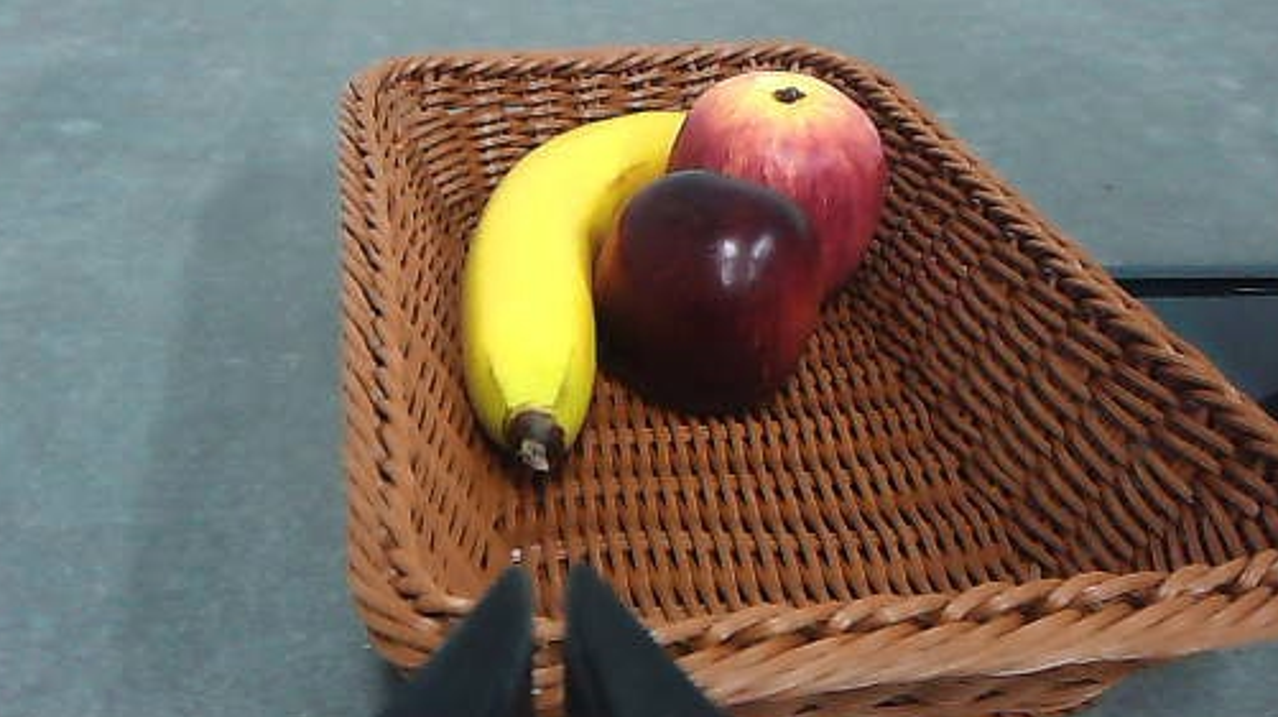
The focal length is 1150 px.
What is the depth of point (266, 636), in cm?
27.0
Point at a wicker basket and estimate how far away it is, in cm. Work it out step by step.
Pixel: (480, 526)
Edge pixels: (346, 403), (1229, 382)
Size in pixels = √((1229 − 346)² + (403 − 382)²) = 883 px
True size ≈ 19.0 cm
Depth = focal length × true size ÷ size in pixels = 1150 × 19.0 ÷ 883 = 24.7 cm
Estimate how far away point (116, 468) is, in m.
0.320
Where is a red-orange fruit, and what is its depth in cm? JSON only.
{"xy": [799, 146], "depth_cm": 34.1}
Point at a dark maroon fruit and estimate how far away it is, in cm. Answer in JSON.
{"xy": [710, 276], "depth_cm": 30.1}
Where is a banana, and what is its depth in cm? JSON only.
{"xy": [544, 287], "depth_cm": 31.2}
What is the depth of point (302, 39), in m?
0.624
